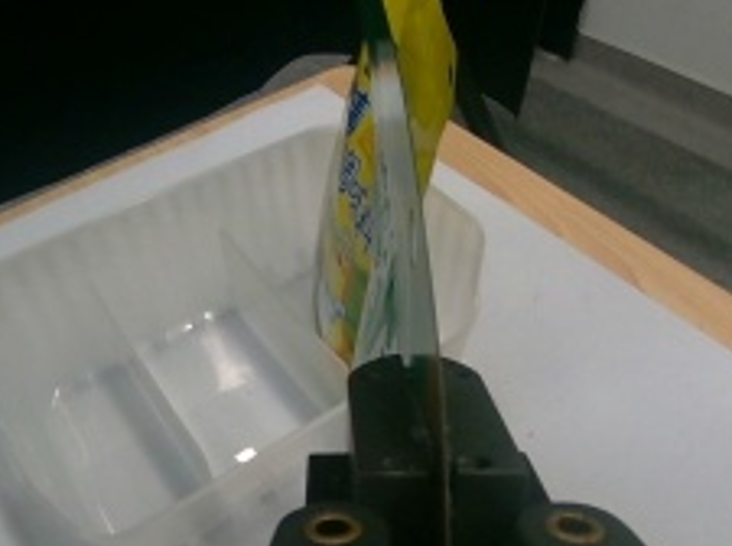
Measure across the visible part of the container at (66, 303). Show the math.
Actual span ≈ 16.3 cm
Edges: (130, 206), (254, 499)
Span in pixels = sqrt((254 - 130)^2 + (499 - 206)^2) = 318 px
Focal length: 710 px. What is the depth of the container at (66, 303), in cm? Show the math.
Distance from the camera = focal length * actual span / span in pixels = 710 * 16.3 / 318 = 36.4 cm
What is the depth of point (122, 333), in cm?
39.4
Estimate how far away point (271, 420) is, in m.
0.388
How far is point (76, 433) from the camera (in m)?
0.385
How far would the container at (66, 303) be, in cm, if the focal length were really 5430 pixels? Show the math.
Distance from the camera = focal length * actual span / span in pixels = 5430 * 16.3 / 318 = 278.3 cm
